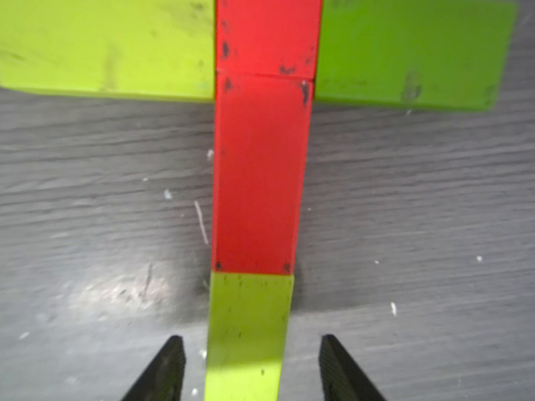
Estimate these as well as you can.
Q: From where this photo was taken, how far away is the lime crossbar block near (413, 48)? Measure in mm. Roughly is fine.
A: approx. 78 millimeters
Q: the red block near (263, 105), width
Measure in mm. Roughly is fine.
A: approx. 27 millimeters
